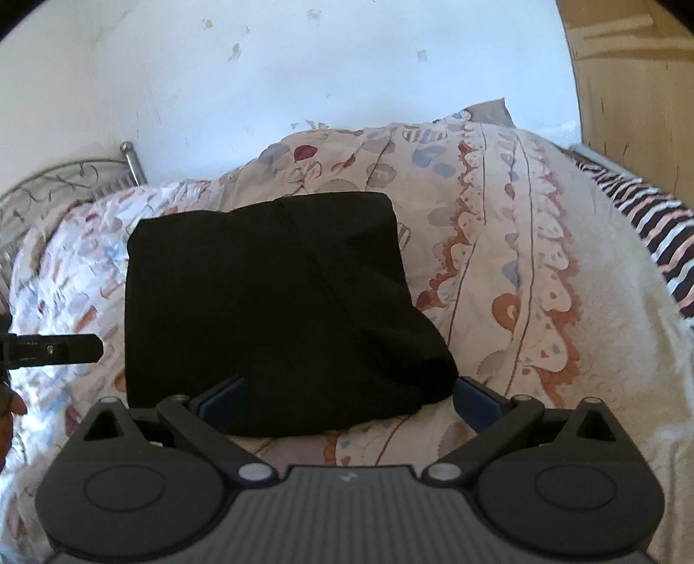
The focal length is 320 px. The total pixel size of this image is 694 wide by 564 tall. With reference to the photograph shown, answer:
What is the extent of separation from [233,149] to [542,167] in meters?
1.411

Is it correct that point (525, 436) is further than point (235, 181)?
No

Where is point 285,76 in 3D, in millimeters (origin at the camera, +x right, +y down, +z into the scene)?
(-273, -949, 1087)

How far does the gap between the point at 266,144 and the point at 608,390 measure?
149.9 cm

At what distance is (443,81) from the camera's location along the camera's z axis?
3.170ft

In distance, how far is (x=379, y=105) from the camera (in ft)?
3.582

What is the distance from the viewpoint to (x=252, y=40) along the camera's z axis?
996 mm

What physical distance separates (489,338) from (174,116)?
1789 millimetres

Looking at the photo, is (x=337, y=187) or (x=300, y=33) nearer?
(x=337, y=187)

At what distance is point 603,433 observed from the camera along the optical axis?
0.200 ft

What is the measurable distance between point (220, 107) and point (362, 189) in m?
1.267

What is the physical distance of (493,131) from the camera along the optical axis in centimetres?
44.4

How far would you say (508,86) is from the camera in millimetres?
899

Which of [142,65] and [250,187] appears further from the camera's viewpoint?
[142,65]

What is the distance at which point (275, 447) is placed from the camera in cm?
16.5

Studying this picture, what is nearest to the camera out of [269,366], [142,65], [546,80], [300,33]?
[269,366]

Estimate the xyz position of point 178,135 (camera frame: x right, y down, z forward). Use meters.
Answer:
(-0.910, -0.883, 1.349)

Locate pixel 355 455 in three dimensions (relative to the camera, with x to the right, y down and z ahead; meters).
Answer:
(0.002, 0.081, 0.156)

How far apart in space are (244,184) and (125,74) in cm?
167.8

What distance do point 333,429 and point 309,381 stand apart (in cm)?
3.1

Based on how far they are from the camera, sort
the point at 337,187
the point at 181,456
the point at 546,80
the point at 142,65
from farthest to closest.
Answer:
1. the point at 142,65
2. the point at 546,80
3. the point at 337,187
4. the point at 181,456

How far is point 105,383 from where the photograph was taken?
28.2cm

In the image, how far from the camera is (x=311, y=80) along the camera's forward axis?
108.5 cm
